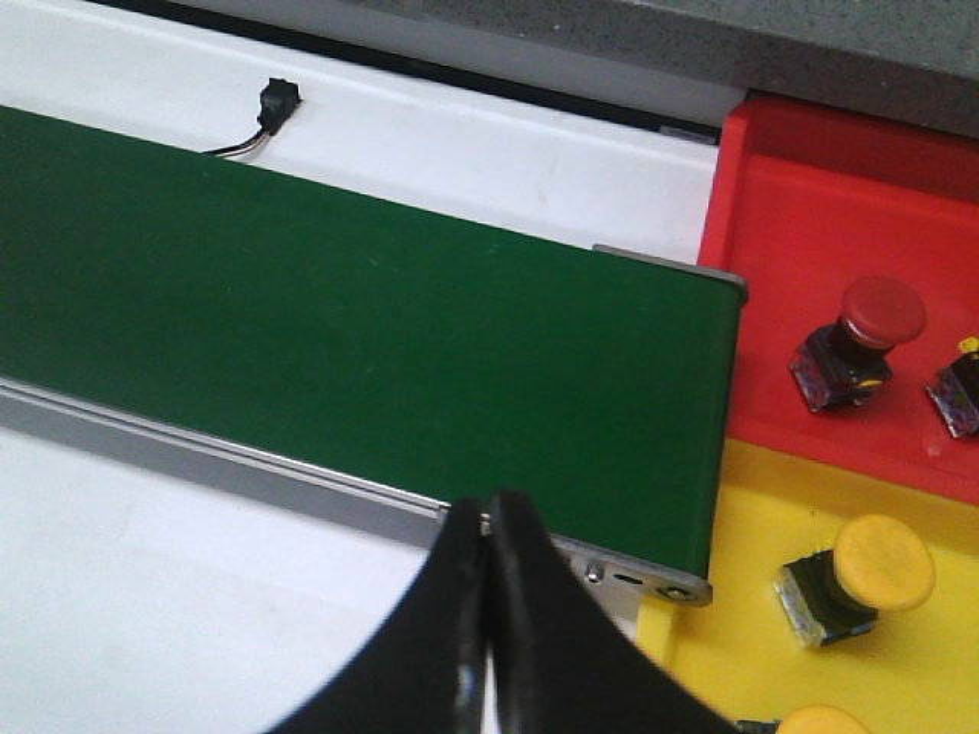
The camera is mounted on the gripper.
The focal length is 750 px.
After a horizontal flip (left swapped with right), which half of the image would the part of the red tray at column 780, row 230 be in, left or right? left
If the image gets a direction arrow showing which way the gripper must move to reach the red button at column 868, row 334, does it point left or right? right
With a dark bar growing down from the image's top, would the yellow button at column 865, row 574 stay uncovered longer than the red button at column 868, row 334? yes
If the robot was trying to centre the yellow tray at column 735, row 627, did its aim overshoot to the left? yes
